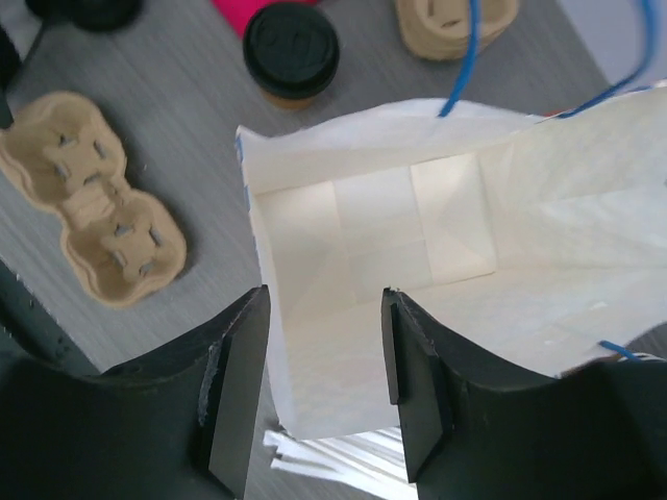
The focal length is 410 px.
distance from fingertips to the brown cardboard cup carrier at (64, 158)	41.1 centimetres
fingertips to the black lid along approach axis	28.8 centimetres
side offset the black lid	left by 3.8 centimetres
